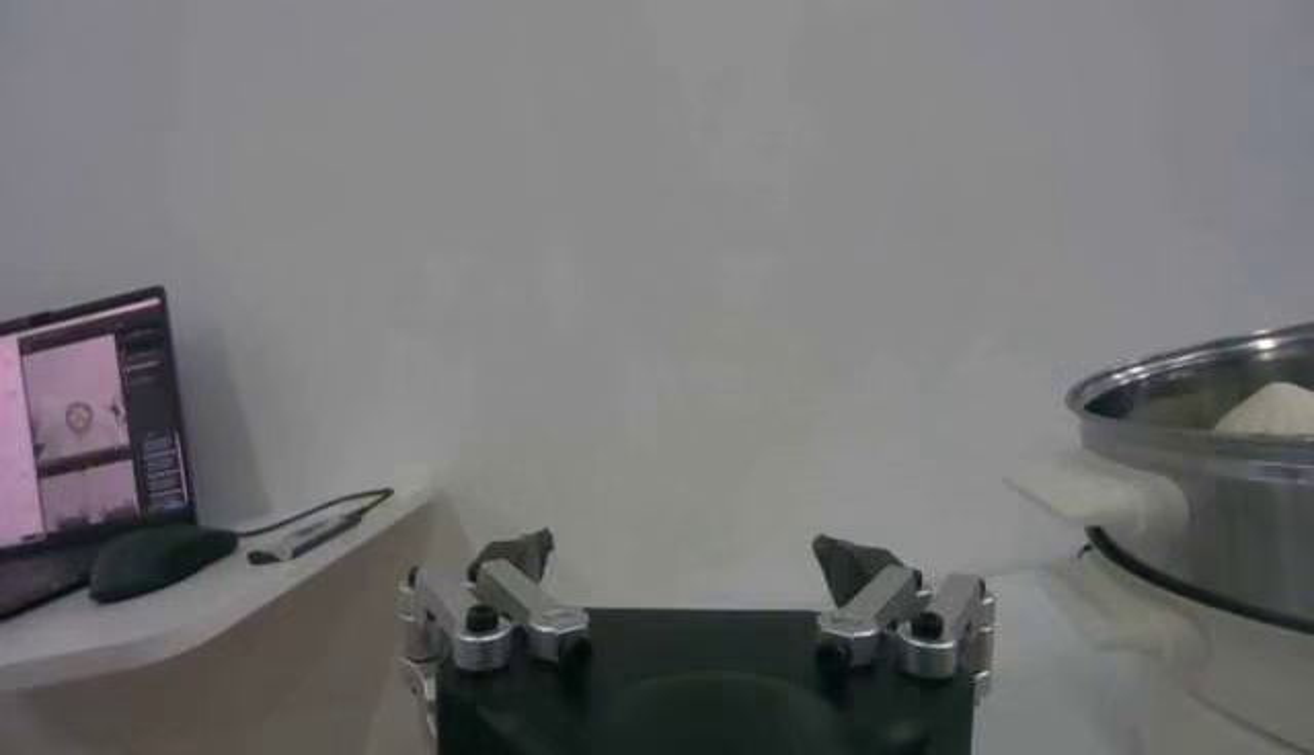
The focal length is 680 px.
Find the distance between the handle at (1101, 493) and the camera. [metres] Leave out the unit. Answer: 0.298
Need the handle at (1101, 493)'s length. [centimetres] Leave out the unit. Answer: 7.4
